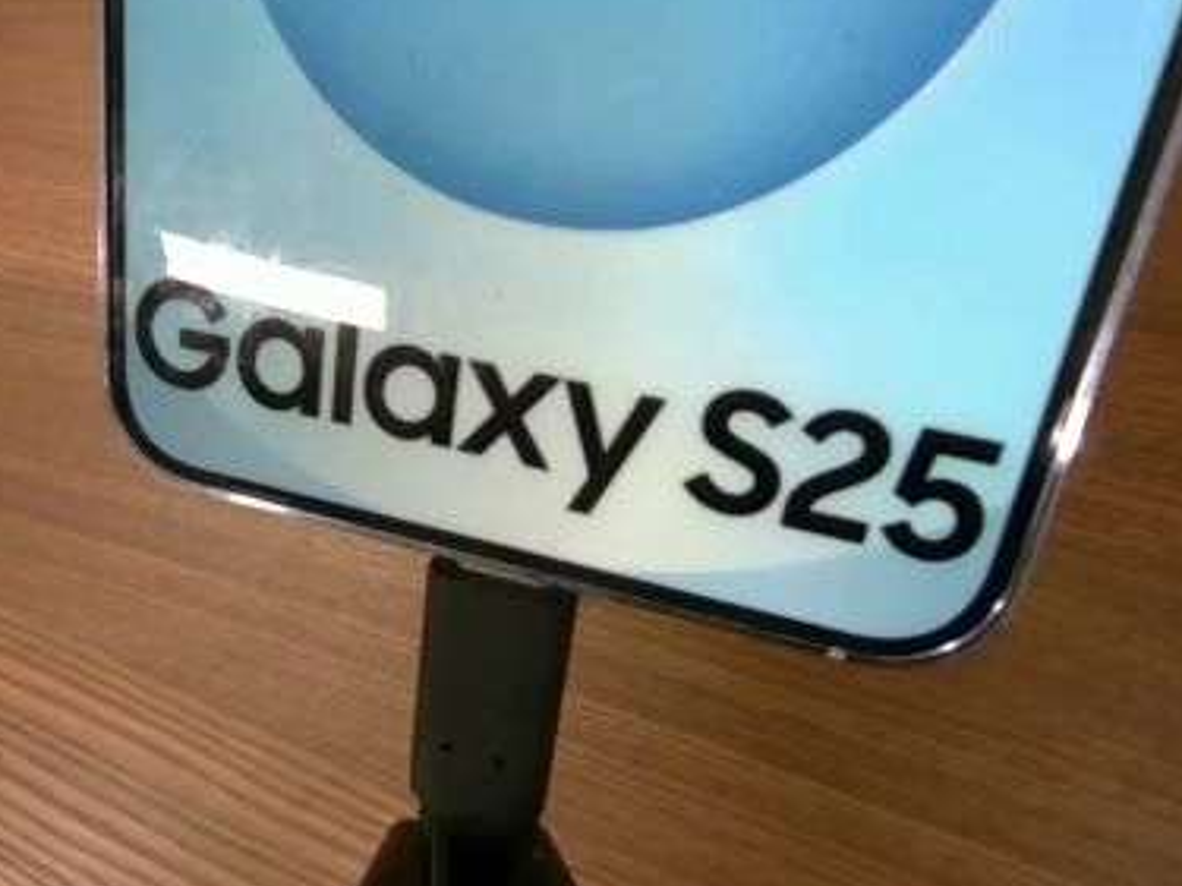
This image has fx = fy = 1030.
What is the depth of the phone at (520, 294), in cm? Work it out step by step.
True size ≈ 6.6 cm
Endpoints: (108, 294), (1123, 294)
Size in the image = 1123 − 108 = 1015 px
Distance = focal length × true size / size in the image = 1030 × 6.6 / 1015 = 6.7 cm
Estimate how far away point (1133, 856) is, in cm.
23.8
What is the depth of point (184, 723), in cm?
33.1
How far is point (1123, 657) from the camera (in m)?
0.245
